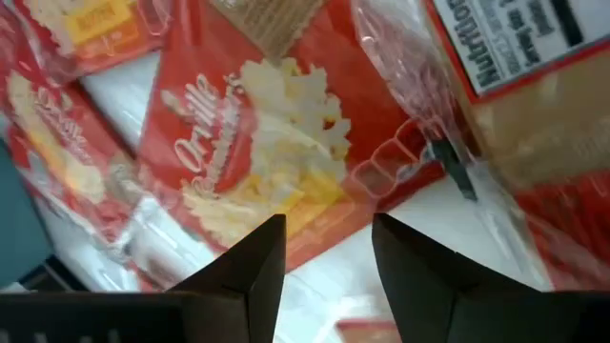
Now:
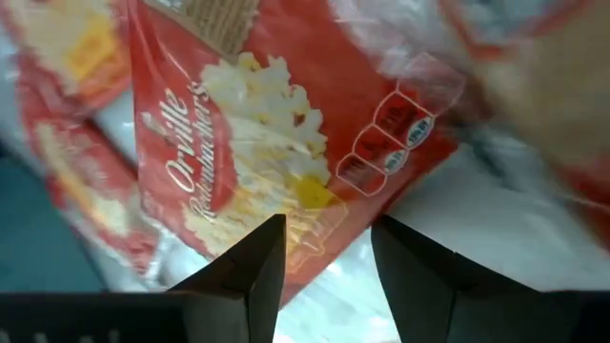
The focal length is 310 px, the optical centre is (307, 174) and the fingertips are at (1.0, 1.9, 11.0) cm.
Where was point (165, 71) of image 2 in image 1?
[202, 58]
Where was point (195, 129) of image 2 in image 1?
[219, 115]
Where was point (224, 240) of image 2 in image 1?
[221, 220]
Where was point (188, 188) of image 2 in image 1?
[194, 167]
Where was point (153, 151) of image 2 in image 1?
[165, 128]
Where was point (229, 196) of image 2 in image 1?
[237, 182]
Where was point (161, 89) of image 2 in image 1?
[193, 73]
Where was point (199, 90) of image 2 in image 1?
[235, 82]
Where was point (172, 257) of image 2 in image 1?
[146, 227]
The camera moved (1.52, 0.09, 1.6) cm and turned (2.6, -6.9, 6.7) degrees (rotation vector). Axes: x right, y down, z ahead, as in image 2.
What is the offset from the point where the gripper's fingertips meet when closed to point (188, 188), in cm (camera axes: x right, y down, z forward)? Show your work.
In image 1: (194, 167)
Lens distortion: small
Without the rotation = (194, 167) rotated by (-2.6, 6.9, -6.7) degrees = (235, 192)
Shift in x = 235 - 188 = 47 px
Pixels from centre = 235 - 307 = -72 px
Depth = (focal length * move right - pixels from centre * move ahead) / shift = (310 * 1.52 - (-72) * 1.6) / 47 = (471.2 - (-115.2)) / 47 = 586.4 / 47 = 12.5 cm
Right of the camera = (x - centre x) * depth / focal length = (188 - 307) * 12.5 / 310 = -4.8 cm
Down from the camera = (y - centre y) * depth / focal length = (188 - 174) * 12.5 / 310 = 0.6 cm
From the fingertips = (right, down, depth) - fingertips = (-4.8, 0.6, 12.5) - (1.0, 1.9, 11.0) = (-5.8, -1.3, 1.5) cm
Between the fingers? no
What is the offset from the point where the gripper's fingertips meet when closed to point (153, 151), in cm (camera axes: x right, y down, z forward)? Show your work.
In image 1: (165, 128)
Lens distortion: small
Without the rotation = (165, 128) rotated by (-2.6, 6.9, -6.7) degrees = (205, 158)
Shift in x = 205 - 153 = 52 px
Pixels from centre = 205 - 307 = -102 px
Depth = (focal length * move right - pixels from centre * move ahead) / shift = (310 * 1.52 - (-102) * 1.6) / 52 = (471.2 - (-163.2)) / 52 = 634.4 / 52 = 12.2 cm
Right of the camera = (x - centre x) * depth / focal length = (153 - 307) * 12.2 / 310 = -6.1 cm
Down from the camera = (y - centre y) * depth / focal length = (151 - 174) * 12.2 / 310 = -0.9 cm
From the fingertips = (right, down, depth) - fingertips = (-6.1, -0.9, 12.2) - (1.0, 1.9, 11.0) = (-7.1, -2.8, 1.2) cm
Between the fingers? no
